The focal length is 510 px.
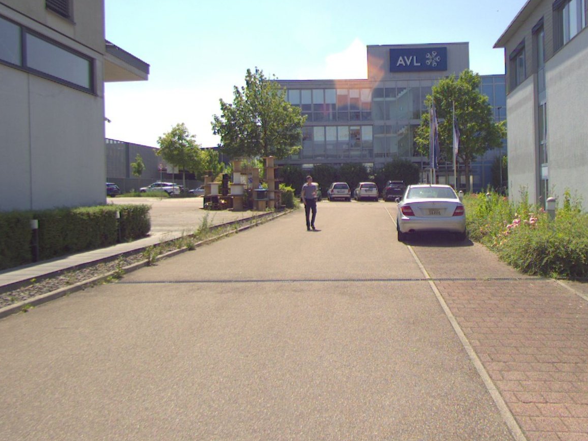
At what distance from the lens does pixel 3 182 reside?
10.4m

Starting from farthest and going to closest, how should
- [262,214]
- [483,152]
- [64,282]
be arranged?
[483,152] → [262,214] → [64,282]

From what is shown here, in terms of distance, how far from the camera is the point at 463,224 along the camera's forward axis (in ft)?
39.9

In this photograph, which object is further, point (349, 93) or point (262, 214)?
point (349, 93)

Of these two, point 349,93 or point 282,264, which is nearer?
point 282,264

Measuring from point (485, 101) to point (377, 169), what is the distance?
1112 centimetres

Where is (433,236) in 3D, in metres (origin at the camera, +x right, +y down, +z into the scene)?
(3.80, 0.41, 13.60)

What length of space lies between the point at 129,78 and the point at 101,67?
2989 mm

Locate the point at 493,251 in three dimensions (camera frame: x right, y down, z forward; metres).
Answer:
(4.21, 0.64, 10.43)

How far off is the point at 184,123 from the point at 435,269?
1688 inches

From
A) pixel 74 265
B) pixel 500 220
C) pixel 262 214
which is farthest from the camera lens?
pixel 262 214

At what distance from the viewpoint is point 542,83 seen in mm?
21374

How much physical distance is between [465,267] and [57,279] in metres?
6.59

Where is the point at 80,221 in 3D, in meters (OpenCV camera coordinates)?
(-4.32, 0.00, 10.73)

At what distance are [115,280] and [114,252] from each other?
1696 mm

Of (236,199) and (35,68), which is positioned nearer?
(35,68)

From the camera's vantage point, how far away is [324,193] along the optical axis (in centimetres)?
4680

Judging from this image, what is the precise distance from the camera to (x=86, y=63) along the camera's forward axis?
1378cm

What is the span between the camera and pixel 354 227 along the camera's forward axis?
1697 cm

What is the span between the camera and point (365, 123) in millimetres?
49566

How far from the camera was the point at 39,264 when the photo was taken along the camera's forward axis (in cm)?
892

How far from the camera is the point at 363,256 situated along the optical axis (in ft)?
33.8

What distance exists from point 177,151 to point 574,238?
43.1 meters
